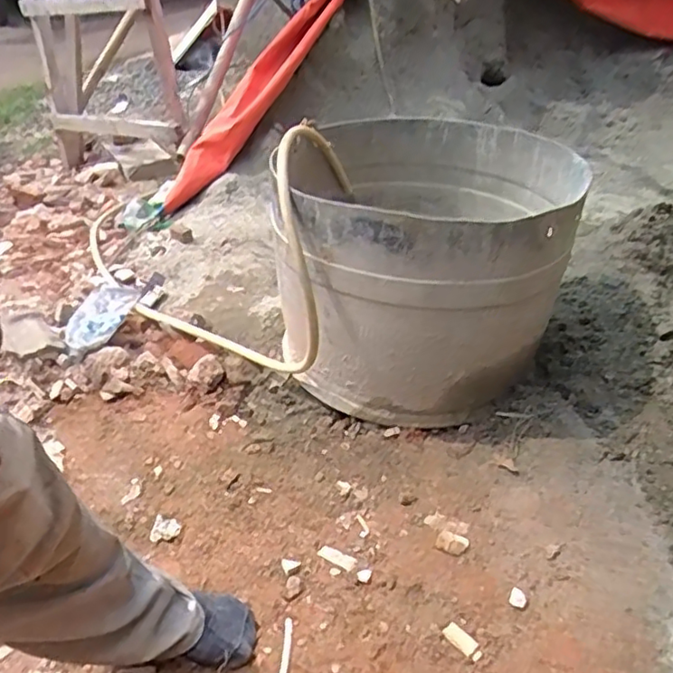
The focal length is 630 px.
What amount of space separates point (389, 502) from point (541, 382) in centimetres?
38.6

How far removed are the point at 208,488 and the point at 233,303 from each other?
523 millimetres

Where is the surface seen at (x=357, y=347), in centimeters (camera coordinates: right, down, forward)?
(3.7, 2.0, 110.5)

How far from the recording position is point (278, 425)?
1.265 metres

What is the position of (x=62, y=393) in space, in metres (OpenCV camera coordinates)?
(-0.573, 0.120, 1.318)

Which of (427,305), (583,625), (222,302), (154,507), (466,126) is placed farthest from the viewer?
(222,302)

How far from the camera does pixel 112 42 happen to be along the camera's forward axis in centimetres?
245.5

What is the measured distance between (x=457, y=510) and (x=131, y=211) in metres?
1.393

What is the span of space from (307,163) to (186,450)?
0.638 m

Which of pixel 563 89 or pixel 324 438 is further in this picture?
pixel 563 89

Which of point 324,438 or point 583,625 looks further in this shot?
point 324,438

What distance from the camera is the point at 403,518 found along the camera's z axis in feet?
3.510

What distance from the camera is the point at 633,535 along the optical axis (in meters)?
0.984

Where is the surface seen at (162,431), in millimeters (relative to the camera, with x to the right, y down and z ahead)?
(-350, 190, 1265)

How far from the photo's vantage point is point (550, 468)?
3.548 ft

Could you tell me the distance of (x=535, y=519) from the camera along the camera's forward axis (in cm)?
101.2

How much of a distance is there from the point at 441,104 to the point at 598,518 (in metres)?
1.473

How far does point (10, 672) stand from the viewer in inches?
34.48

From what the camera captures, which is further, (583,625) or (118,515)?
(118,515)

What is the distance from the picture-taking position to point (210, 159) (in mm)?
1904

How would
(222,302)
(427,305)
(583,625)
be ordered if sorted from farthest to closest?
(222,302)
(427,305)
(583,625)

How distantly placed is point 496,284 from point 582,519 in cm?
40.0

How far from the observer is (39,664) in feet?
2.905
